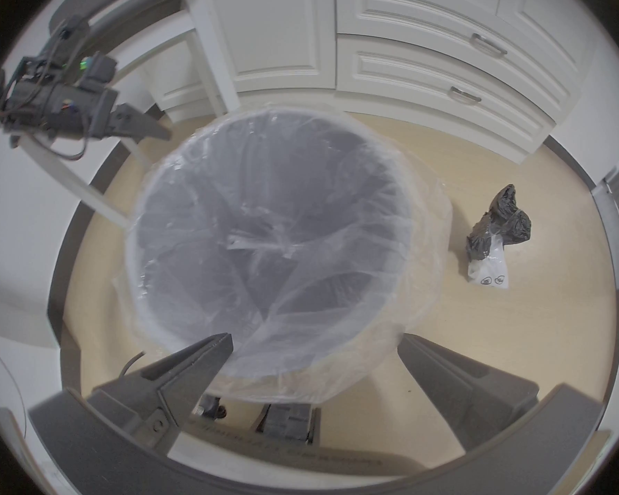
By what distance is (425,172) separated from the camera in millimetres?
408

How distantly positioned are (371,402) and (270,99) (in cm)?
89.8

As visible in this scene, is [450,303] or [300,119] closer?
[300,119]

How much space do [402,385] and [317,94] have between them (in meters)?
0.807

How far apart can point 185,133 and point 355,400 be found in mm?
1010

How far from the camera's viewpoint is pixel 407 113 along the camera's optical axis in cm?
46.8

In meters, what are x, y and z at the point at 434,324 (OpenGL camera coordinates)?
(0.237, -0.147, -0.280)

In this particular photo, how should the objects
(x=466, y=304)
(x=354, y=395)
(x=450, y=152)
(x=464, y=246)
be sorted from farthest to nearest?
(x=450, y=152), (x=464, y=246), (x=466, y=304), (x=354, y=395)

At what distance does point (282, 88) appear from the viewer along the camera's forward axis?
47.9 centimetres

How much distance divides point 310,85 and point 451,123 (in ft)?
1.610

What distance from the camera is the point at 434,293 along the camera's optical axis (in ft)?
0.975

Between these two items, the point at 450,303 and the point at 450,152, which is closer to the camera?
the point at 450,303

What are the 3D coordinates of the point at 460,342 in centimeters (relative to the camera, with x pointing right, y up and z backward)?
(29.5, -18.6, -26.0)

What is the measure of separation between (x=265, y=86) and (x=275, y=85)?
0.124 ft

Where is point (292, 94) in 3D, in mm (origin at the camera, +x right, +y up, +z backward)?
(-62, 527, -503)

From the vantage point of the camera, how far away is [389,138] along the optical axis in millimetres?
469

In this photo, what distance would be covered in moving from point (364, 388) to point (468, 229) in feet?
1.366

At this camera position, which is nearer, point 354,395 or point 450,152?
point 354,395

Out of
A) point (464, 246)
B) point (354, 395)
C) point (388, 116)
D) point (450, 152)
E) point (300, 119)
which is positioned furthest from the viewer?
point (388, 116)

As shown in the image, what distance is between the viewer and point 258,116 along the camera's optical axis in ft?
0.507

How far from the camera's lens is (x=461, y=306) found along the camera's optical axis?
0.935ft

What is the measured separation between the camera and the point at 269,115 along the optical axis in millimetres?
154

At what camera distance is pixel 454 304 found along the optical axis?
289 millimetres
